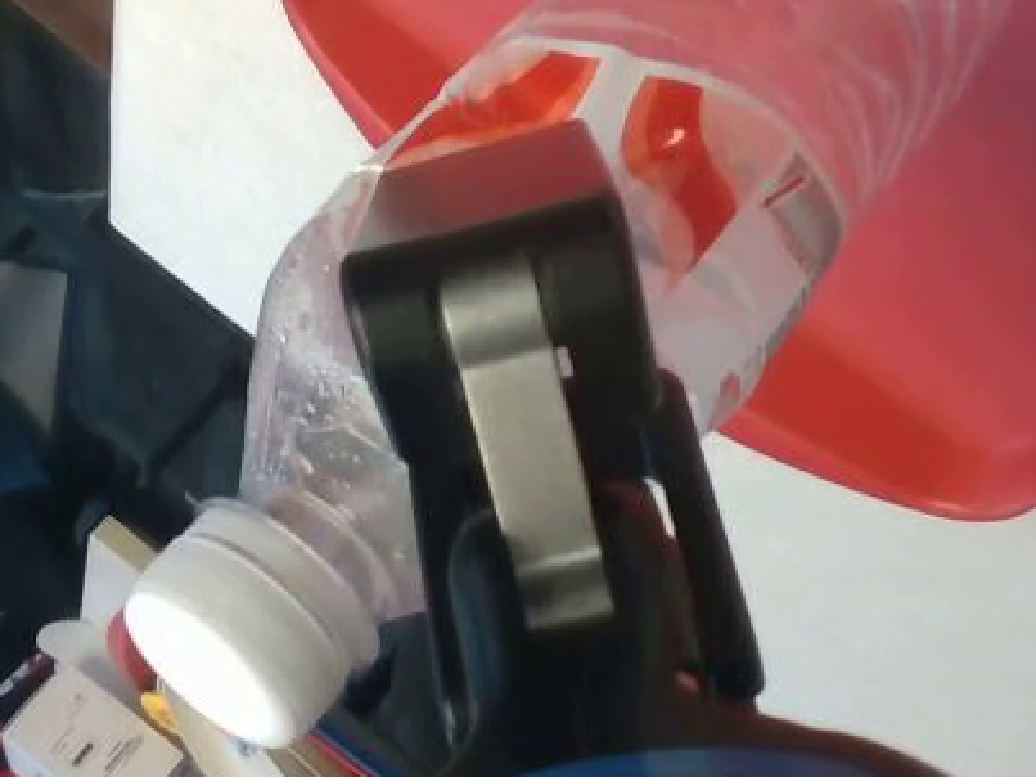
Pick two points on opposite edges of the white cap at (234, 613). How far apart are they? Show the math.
True size ≈ 3.2 cm
Endpoints: (165, 552), (332, 700)
Size in the image = √((332 − 165)² + (700 − 552)²) = 223 px
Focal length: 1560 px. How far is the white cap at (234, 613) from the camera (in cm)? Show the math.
Depth = focal length × true size / size in the image = 1560 × 3.2 / 223 = 22.4 cm
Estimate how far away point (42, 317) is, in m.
2.189
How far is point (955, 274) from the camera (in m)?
0.392
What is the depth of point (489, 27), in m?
0.434
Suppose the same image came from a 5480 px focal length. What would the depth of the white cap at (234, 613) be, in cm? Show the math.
Depth = focal length × true size / size in the image = 5480 × 3.2 / 223 = 78.6 cm
